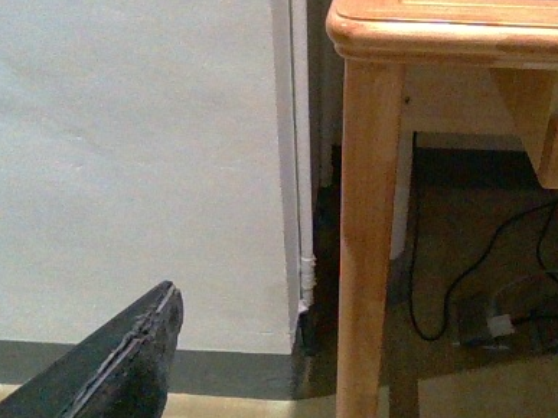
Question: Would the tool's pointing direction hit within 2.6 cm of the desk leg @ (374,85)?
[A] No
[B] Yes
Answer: A

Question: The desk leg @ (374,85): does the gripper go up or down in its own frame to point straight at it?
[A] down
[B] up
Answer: A

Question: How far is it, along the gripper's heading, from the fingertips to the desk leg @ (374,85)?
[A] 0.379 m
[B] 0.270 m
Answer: B

